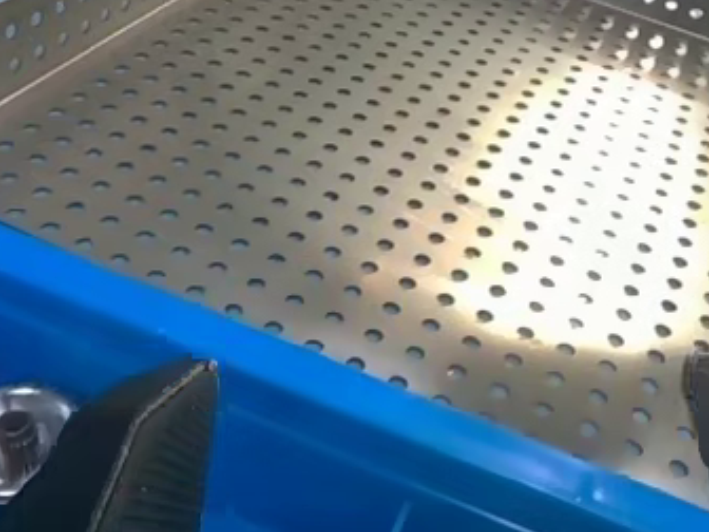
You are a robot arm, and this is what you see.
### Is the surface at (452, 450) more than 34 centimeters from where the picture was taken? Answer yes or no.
no

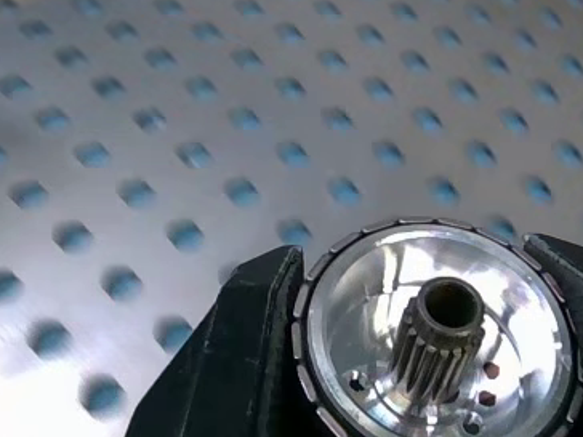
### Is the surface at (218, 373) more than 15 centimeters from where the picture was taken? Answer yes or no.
no

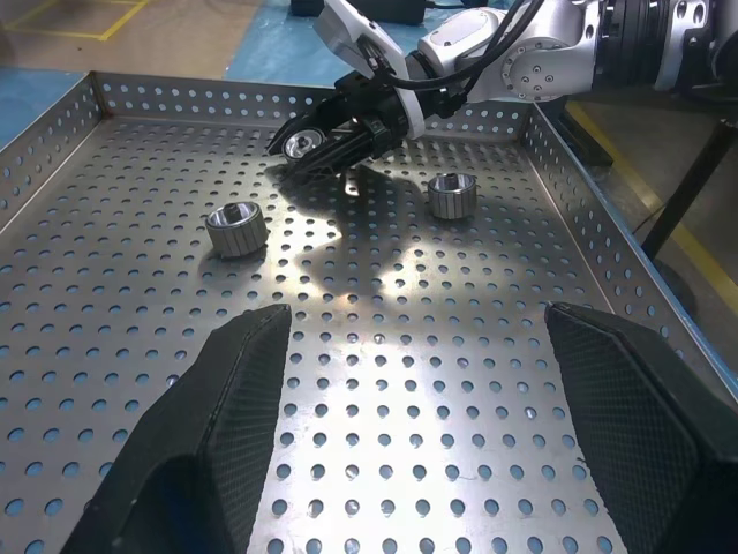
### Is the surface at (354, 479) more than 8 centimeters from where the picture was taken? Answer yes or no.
yes

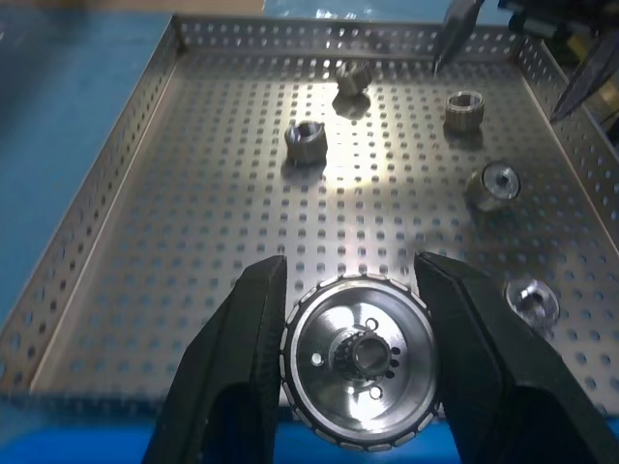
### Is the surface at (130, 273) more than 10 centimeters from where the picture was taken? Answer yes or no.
yes

